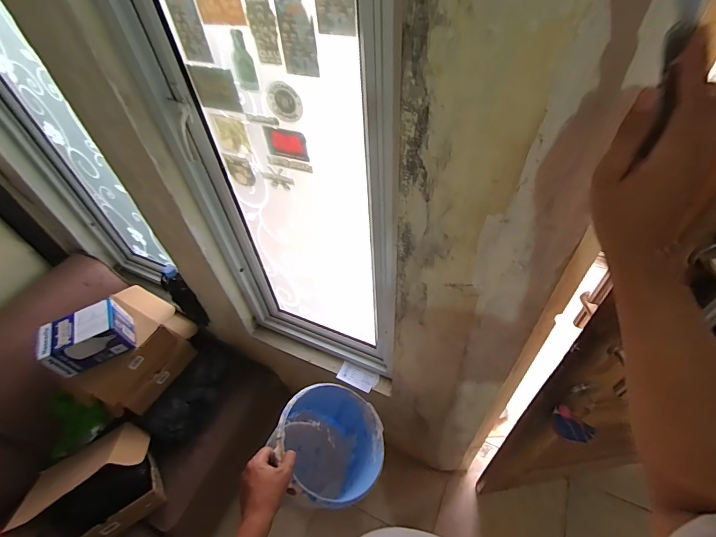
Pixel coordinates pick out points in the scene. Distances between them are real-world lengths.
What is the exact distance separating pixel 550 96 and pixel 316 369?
1.279 metres

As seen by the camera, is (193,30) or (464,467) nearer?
(193,30)

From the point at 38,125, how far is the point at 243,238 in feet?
2.364

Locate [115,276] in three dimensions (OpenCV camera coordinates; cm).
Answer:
(-93.5, 3.2, 141.3)

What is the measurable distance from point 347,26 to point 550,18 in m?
0.259

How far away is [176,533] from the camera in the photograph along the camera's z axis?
45.18 inches

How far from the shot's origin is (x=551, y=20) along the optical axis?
310 mm

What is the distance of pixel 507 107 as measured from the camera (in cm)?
36.9

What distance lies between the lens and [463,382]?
811 millimetres

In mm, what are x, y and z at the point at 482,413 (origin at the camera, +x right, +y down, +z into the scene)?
(319, 369, 936)

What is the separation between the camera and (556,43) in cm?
32.0

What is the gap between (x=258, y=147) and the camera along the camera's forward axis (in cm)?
70.2

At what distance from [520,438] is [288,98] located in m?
0.983

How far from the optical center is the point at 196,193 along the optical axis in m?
0.828

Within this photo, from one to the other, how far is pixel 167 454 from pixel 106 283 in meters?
0.683

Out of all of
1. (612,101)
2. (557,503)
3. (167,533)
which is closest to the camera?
(612,101)

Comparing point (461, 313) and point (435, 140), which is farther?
point (461, 313)

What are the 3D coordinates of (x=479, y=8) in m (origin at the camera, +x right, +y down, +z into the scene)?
(0.108, -0.231, 0.326)

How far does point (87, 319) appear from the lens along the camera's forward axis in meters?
1.124

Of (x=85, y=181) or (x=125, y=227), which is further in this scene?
(x=125, y=227)

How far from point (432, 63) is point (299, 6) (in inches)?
9.10

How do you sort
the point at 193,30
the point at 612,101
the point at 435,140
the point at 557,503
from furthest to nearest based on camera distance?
the point at 557,503
the point at 193,30
the point at 435,140
the point at 612,101

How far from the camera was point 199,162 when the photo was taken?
2.543 ft
